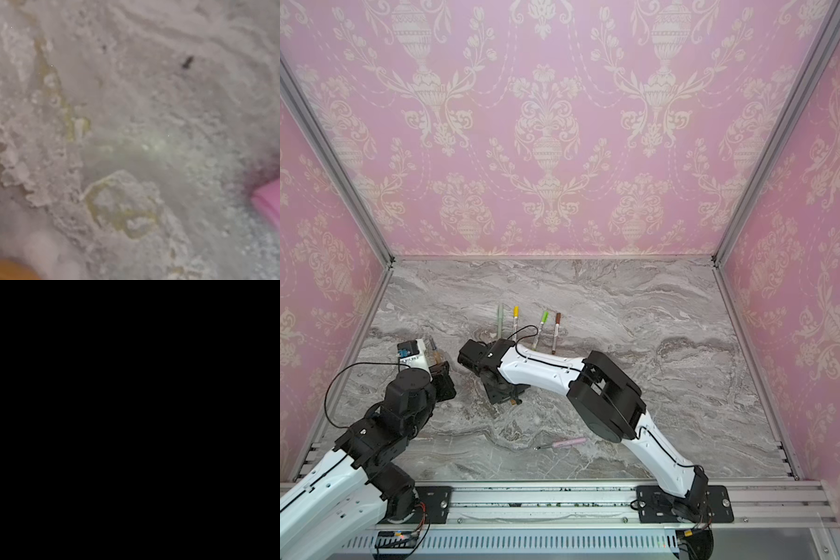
Prompt: Need to know the nearer one: point (x=212, y=174) or point (x=79, y=51).
Response: point (x=79, y=51)

Prompt: Point (x=80, y=128) — depth, in m? Digits only.
Response: 0.085

Prompt: What distance separates point (x=195, y=16) from the camera, in m? Digits only.
Response: 0.089

Prompt: How distant is point (x=211, y=43) from point (x=162, y=66), in m? Digits only.
Response: 0.013

